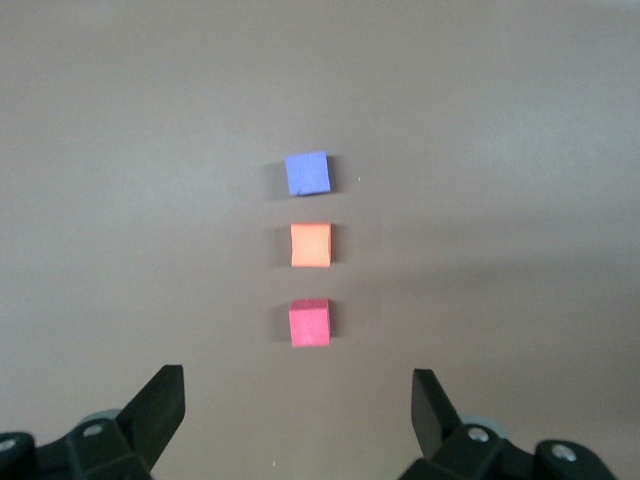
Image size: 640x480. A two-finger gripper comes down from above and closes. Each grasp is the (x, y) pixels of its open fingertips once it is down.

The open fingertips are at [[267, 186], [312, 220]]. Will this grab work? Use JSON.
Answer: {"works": false, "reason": "slips"}

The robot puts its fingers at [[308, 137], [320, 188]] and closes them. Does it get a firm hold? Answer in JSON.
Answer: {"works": false, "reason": "finger_hits_object"}

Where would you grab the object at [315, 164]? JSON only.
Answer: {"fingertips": [[283, 178], [335, 171]]}

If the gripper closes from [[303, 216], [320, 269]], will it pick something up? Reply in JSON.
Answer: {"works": true}

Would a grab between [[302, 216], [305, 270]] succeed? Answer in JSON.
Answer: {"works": true}

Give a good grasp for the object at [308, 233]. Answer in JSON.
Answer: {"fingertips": [[287, 243], [335, 243]]}

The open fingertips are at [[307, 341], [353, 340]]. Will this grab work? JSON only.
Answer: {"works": false, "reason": "finger_hits_object"}

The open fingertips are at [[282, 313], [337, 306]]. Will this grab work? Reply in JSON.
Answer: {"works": true}

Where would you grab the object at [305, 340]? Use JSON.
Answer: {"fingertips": [[285, 322], [335, 320]]}

